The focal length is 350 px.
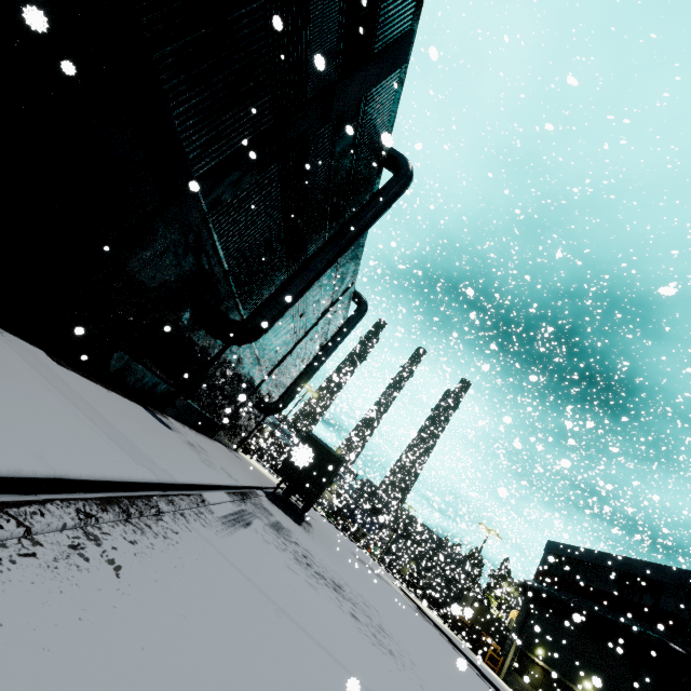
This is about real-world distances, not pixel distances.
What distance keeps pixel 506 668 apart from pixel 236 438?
26630 mm

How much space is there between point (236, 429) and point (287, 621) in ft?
70.9

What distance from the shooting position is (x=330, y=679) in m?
4.45

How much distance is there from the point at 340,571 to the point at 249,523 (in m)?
7.04

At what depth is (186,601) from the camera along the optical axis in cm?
355

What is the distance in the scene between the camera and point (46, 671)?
189 cm

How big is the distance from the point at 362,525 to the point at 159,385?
203 feet

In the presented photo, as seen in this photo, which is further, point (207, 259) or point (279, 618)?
point (207, 259)

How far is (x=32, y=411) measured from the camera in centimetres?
409

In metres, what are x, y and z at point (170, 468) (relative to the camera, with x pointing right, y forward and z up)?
(-3.42, 6.73, -2.39)

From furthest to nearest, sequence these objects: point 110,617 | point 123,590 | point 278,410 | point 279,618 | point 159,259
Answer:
point 278,410 > point 159,259 > point 279,618 > point 123,590 > point 110,617

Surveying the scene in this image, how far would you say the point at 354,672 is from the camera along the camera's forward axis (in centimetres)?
534

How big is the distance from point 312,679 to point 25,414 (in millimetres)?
4515

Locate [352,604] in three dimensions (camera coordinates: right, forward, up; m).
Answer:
(0.20, 10.02, -7.50)

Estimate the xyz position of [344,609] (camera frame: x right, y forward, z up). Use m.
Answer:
(-0.01, 8.71, -6.66)

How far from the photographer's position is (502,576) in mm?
60781

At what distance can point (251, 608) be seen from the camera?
4.57 metres

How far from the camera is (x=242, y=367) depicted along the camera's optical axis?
18.7 m

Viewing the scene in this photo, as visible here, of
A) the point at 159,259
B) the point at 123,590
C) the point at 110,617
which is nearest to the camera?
the point at 110,617

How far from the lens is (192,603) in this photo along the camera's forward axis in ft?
11.8

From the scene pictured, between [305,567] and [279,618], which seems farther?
[305,567]

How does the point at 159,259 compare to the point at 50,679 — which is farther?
the point at 159,259

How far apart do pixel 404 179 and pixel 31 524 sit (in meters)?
17.4
